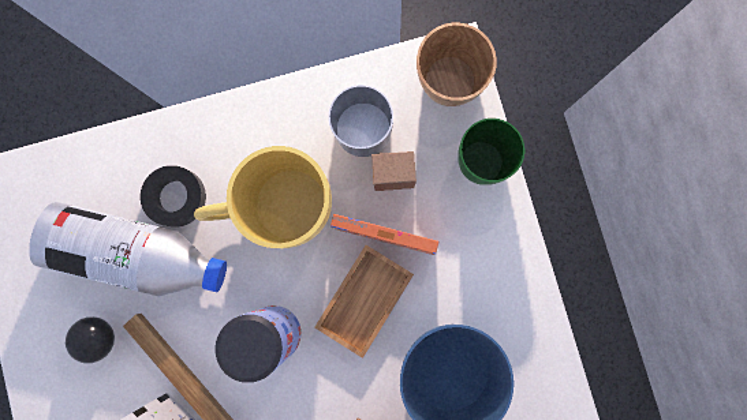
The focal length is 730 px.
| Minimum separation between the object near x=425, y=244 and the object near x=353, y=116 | 6.2 centimetres |
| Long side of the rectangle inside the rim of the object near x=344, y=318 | 8.3 centimetres |
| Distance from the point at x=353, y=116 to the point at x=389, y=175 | 9.6 centimetres |
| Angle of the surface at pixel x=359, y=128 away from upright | 90 deg |
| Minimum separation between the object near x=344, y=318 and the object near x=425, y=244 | 0.7 centimetres |
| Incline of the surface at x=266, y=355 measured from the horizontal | 1 deg |
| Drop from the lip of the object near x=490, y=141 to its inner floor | 8.0 centimetres |
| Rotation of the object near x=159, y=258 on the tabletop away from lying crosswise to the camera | 14 deg |
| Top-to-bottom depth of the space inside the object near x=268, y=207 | 8.7 centimetres |
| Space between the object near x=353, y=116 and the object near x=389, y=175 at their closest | 0.6 centimetres |
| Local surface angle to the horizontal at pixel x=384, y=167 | 0 deg |
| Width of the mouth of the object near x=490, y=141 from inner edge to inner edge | 5.4 centimetres |
